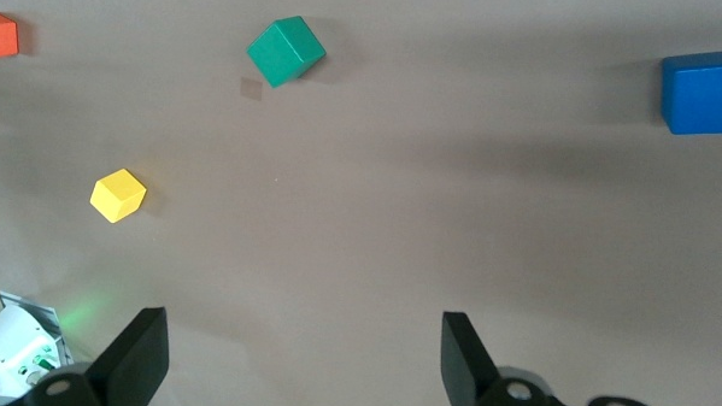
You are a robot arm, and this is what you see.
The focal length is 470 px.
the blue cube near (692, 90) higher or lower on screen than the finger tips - Higher
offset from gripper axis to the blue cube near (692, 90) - Right by 26 cm, up by 8 cm
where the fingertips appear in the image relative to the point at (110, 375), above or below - Above
